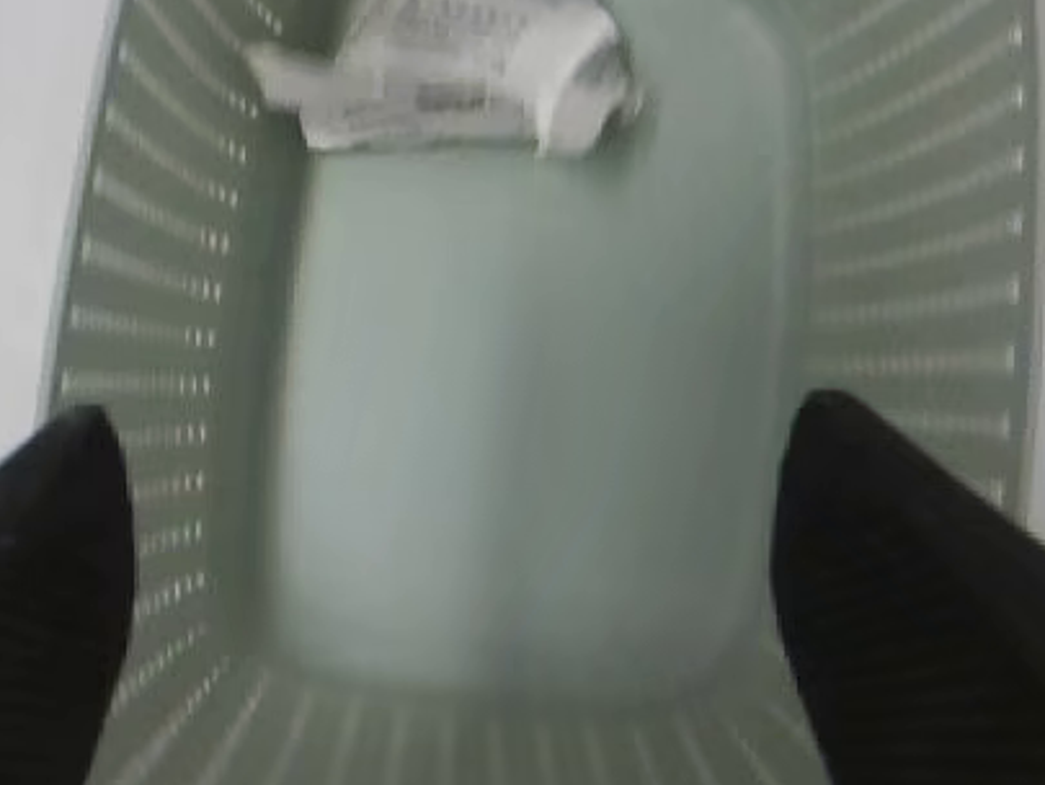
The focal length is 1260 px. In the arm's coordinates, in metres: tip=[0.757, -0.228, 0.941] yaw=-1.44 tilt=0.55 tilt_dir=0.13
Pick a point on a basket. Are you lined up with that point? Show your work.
Basket: at (450, 406)
Where the gripper would land: (452, 442)
Error right in the picture ≈ -0.001 m
Error up in the picture ≈ 0.007 m
Picture right, in the arm's axes = (cos(yaw), sin(yaw)) = (cos(-1.44), sin(-1.44)) = (0.130, -0.991)
Picture up, in the arm's axes = (-sin(yaw), cos(yaw)) = (0.991, 0.130)
Move = error right × picture right + error up × picture up = -0.001 × (0.130, -0.991) + 0.007 × (0.991, 0.130) = (0.007, 0.002) m
New position = tip + move = (0.757, -0.228) + (0.007, 0.002) = (0.764, -0.226) m
Length of the move = √(0.007² + 0.002²) = 0.007 m
Lined up (within 0.02 m)? 0.007 < 0.02, so yes
